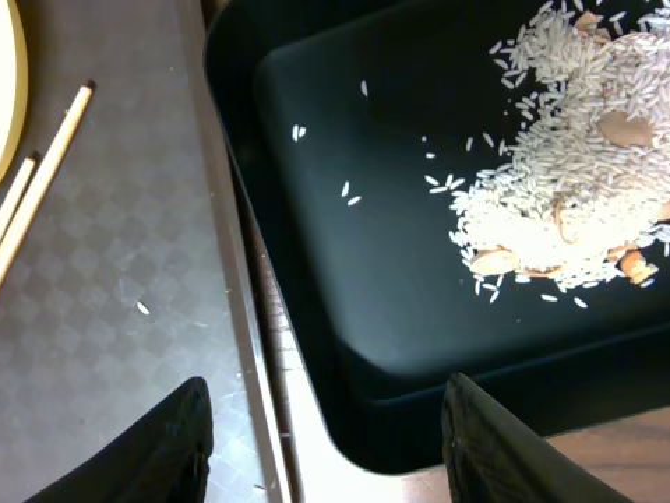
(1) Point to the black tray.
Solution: x=365, y=308
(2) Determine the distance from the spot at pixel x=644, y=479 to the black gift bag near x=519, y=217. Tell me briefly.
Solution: I'd need a view that shows the black gift bag, and this one doesn't.
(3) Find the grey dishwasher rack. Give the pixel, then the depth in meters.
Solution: I can't find the grey dishwasher rack in this picture.
